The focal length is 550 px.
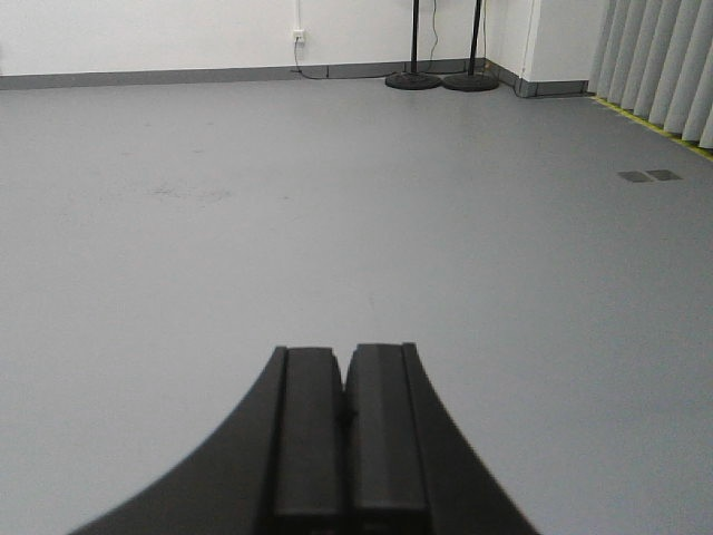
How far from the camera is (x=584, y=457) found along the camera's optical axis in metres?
1.133

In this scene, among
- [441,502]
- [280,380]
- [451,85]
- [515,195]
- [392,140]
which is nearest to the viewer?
[441,502]

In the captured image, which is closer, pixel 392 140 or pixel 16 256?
pixel 16 256

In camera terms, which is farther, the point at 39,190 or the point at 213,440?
the point at 39,190

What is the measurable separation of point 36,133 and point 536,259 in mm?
2663

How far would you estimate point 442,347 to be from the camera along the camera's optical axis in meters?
1.431

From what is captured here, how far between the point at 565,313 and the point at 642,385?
11.32 inches

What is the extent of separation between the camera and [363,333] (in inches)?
58.05

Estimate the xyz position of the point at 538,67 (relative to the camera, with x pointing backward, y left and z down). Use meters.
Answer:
(-3.338, -1.199, -1.070)

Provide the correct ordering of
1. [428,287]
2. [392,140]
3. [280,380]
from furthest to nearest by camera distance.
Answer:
[392,140] → [428,287] → [280,380]

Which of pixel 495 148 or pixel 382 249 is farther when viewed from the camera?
pixel 495 148

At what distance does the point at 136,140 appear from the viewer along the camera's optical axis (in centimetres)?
285.2

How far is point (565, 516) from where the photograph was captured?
1023 millimetres

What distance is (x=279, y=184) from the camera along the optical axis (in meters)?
2.346

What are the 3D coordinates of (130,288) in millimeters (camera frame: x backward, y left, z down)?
(-1687, 642, 136)

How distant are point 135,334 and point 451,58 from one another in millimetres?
3219

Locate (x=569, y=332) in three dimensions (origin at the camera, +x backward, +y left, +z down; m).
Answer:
(-1.475, -0.613, 0.238)

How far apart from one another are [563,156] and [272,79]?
7.106ft

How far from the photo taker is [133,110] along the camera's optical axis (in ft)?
10.873

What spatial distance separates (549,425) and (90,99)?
3.368 m

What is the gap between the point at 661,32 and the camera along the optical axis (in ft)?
8.884

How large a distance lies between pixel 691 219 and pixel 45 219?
2.401m

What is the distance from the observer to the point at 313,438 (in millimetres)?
111
